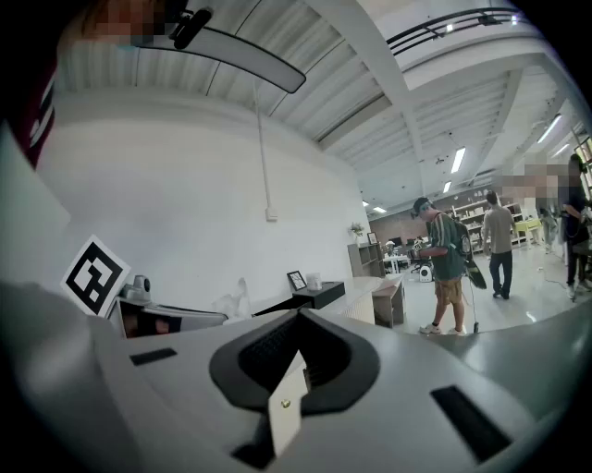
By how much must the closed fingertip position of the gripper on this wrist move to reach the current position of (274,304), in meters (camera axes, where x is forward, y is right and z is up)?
(0.637, -0.124, -0.316)

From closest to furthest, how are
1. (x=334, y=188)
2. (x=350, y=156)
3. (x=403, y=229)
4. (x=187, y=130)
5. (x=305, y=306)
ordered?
(x=305, y=306) → (x=187, y=130) → (x=334, y=188) → (x=350, y=156) → (x=403, y=229)

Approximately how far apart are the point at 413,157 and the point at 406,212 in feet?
7.414

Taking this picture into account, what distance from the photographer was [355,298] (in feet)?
1.951

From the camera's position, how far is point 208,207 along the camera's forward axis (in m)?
0.741

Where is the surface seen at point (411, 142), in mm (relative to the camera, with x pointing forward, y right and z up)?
(1730, 1961, 1669)

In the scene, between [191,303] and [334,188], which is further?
[334,188]

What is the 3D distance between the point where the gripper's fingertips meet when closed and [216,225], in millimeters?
810

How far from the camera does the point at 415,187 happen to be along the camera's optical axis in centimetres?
333.3

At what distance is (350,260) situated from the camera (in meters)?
1.573

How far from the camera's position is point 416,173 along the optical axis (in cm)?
264.4

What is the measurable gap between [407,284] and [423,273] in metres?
0.499

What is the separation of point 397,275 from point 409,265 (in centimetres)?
319.6

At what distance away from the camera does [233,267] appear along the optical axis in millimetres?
770

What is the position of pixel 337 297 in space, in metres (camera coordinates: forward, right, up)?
(0.638, 0.192, -0.286)

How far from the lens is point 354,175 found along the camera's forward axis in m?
2.332

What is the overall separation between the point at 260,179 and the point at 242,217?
359 mm

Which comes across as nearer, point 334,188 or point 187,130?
point 187,130

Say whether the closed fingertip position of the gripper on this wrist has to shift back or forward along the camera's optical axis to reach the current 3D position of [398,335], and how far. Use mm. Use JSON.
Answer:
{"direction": "back", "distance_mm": 51}

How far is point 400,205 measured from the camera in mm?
3982

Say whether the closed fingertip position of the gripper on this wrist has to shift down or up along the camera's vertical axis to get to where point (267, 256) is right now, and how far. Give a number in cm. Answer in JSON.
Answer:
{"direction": "down", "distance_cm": 6.4}

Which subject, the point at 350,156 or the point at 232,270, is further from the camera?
the point at 350,156

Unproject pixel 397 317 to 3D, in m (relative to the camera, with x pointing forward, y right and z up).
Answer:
(1.687, 1.505, -1.183)

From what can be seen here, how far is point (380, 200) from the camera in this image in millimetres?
4006

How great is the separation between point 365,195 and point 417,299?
9.783ft

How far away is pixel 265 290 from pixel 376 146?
2662 mm

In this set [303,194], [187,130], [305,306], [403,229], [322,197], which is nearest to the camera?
[305,306]
